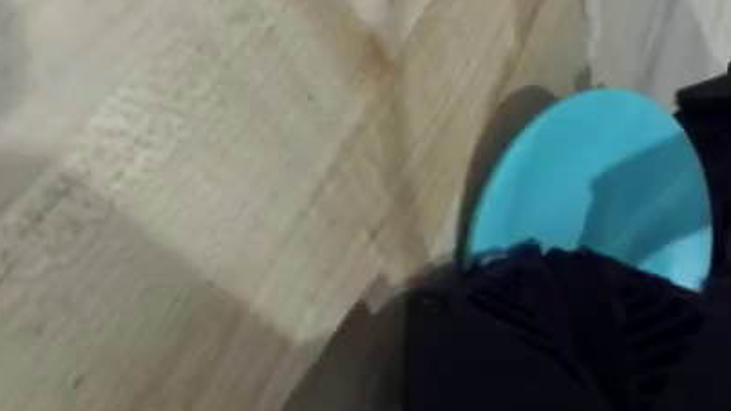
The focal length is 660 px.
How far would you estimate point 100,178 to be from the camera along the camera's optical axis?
0.105 metres

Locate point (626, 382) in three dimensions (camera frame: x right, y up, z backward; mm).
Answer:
(54, -37, -134)

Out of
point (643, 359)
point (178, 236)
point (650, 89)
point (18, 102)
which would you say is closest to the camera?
point (18, 102)

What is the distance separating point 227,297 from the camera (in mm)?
126

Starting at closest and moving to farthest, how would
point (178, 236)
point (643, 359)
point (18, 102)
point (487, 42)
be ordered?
point (18, 102) < point (178, 236) < point (643, 359) < point (487, 42)

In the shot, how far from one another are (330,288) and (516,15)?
12.2 centimetres

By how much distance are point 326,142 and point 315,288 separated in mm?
32

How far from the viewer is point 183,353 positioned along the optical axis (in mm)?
118

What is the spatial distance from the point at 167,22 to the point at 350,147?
5.2 cm

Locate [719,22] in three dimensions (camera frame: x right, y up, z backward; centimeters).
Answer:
(25.9, 13.3, -47.4)

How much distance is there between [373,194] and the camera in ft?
0.525

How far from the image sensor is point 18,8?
0.312 feet

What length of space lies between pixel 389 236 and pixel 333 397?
41 mm

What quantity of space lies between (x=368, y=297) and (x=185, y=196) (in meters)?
0.058

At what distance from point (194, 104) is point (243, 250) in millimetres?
29

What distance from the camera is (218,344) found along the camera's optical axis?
4.89 inches

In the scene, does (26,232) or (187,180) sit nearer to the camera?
(26,232)

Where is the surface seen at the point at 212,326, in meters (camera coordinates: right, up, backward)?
(-0.028, -0.023, -0.123)

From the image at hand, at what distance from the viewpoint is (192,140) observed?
0.118 metres

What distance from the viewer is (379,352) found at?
0.538 feet

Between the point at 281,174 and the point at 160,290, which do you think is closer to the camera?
the point at 160,290

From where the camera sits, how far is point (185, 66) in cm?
11.7
